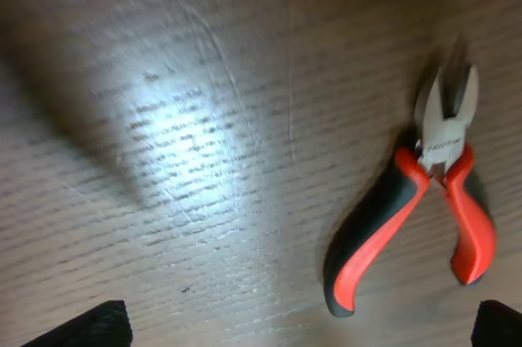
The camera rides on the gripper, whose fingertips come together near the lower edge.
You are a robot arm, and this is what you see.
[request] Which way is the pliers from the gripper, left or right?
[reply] right
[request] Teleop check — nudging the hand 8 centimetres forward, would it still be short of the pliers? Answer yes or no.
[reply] no
